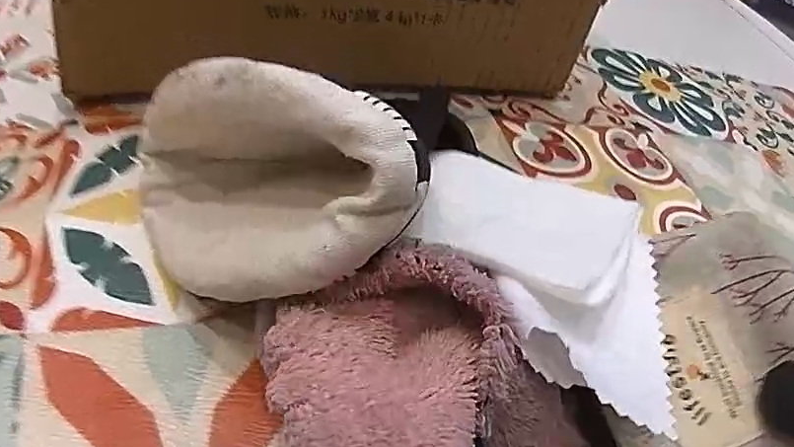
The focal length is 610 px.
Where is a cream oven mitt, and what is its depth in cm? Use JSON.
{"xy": [277, 176], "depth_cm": 13.4}
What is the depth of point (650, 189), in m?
0.258
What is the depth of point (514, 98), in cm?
28.3
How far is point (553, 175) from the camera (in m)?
0.244
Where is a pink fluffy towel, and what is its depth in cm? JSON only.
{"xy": [393, 368], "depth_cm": 12.4}
